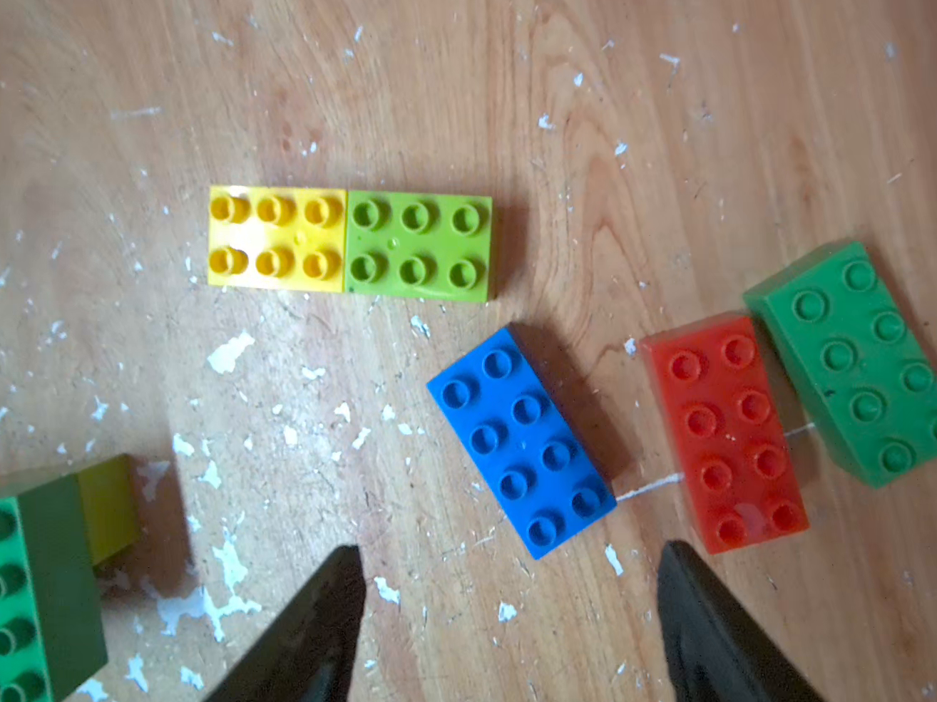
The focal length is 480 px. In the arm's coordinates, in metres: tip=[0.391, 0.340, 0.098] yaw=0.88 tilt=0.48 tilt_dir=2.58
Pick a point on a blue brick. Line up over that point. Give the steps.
Blue brick: pixel (523, 441)
Where the gripper would land: (529, 470)
Gap right in the picture ≈ -0.002 m
Gap up in the picture ≈ 0.009 m
Picture right, in the arm's axes = (cos(yaw), sin(yaw)) = (cos(0.88), sin(0.88)) = (0.637, 0.771)
Picture up, in the arm's axes = (-sin(yaw), cos(yaw)) = (-0.771, 0.637)
Move = gap right · picture right + gap up · picture up = -0.002 · (0.637, 0.771) + 0.009 · (-0.771, 0.637) = (-0.008, 0.004) m
Goal = tip + move = (0.391, 0.340) + (-0.008, 0.004) = (0.383, 0.344) m
Length of the move = √((-0.008)² + 0.004²) = 0.009 m
Lined up already (within 0.02 m)? 0.009 < 0.02, so yes
